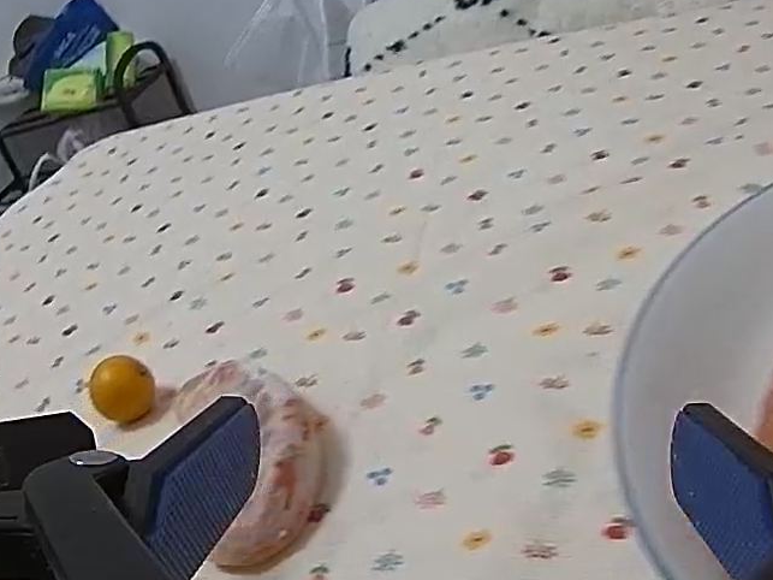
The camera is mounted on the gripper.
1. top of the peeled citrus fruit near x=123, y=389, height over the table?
21 mm.
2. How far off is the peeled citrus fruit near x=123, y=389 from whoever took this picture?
305 mm.
